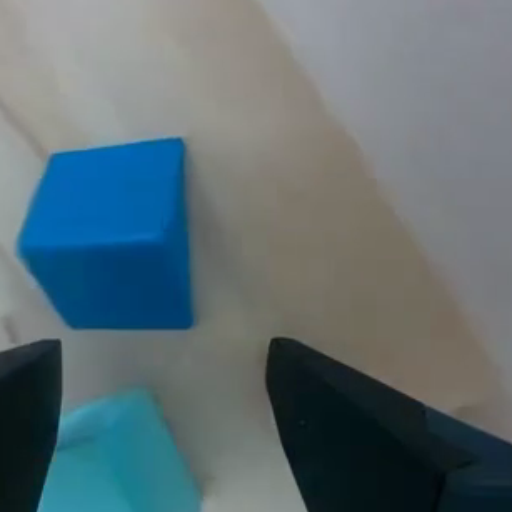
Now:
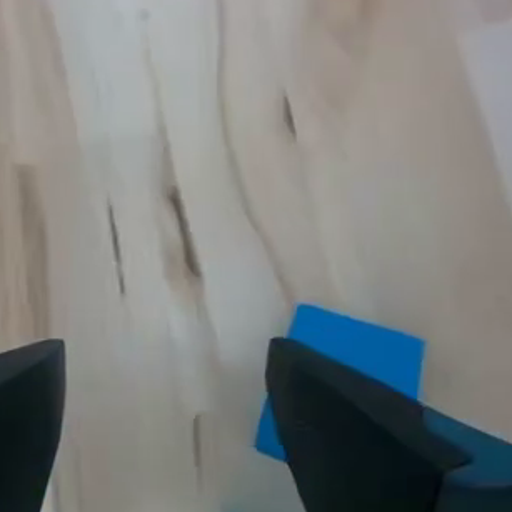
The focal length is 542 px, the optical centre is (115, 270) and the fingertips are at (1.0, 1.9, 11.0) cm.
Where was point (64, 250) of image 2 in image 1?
out of view
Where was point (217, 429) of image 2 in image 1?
[28, 323]
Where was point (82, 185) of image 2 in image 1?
out of view
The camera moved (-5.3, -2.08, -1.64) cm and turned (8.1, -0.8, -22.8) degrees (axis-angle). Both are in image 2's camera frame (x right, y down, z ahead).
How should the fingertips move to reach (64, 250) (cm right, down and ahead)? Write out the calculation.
In image 1: out of view, so can't triangulate
Estimated depth ≈ 16.8 cm
Right of the camera = (x - centre x) · depth / focal length = (64 - 115) · 16.8 / 542 = -1.6 cm
Down from the camera = (y - centre y) · depth / focal length = (250 - 270) · 16.8 / 542 = -0.6 cm
Offset = (right, down, depth) - fingertips = (-1.6, -0.6, 16.8) - (1.0, 1.9, 11.0) = (-2.6, -2.5, 5.8) cm
Is that point where the fingertips would close? no
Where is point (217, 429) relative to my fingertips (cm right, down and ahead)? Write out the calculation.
In image 1: (28, 323)
Lens distortion: small
With the camera's turn undone = (28, 323) rotated by (-8.1, 0.8, 22.8) degrees = (5, 362)
Disparity in x = 5 - 217 = -212 px
Pixels from centre = 5 - 115 = -110 px
Depth = (focal length · move right - pixels from centre · move ahead) / disparity = (542 · (-5.3) - (-110) · (-1.64)) / (-212) = (-2872.6 - 180.4) / (-212) = -3053 / (-212) = 14.4 cm
Right of the camera = (x - centre x) · depth / focal length = (217 - 115) · 14.4 / 542 = 2.7 cm
Down from the camera = (y - centre y) · depth / focal length = (429 - 270) · 14.4 / 542 = 4.2 cm
Offset = (right, down, depth) - fingertips = (2.7, 4.2, 14.4) - (1.0, 1.9, 11.0) = (1.7, 2.3, 3.4) cm
Is that point where the fingertips would close? no
